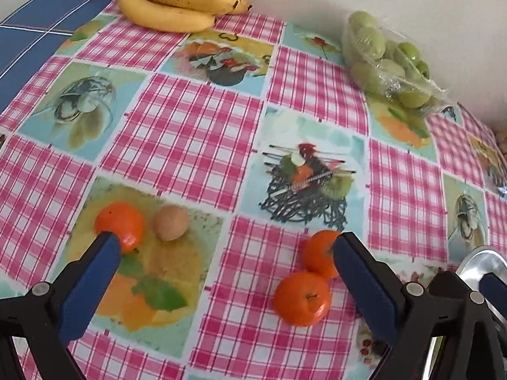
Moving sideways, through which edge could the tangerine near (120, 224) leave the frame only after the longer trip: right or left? right
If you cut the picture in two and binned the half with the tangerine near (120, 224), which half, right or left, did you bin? left
